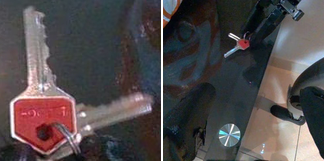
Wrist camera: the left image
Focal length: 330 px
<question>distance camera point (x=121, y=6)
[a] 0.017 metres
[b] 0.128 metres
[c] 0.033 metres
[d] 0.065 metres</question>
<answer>b</answer>
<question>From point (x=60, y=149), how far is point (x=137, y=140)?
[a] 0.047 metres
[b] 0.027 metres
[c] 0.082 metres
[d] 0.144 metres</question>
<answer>b</answer>
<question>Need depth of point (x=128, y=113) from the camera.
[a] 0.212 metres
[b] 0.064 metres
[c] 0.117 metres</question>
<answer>c</answer>
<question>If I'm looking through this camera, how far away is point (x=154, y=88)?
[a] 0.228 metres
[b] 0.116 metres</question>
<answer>b</answer>
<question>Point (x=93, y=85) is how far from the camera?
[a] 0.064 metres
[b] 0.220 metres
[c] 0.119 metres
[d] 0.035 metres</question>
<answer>c</answer>
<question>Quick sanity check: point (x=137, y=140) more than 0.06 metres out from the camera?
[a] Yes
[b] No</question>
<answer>a</answer>
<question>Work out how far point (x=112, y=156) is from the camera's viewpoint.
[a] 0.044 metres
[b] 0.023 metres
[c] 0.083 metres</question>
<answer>c</answer>
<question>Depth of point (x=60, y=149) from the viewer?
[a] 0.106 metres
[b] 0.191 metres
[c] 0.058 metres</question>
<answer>a</answer>
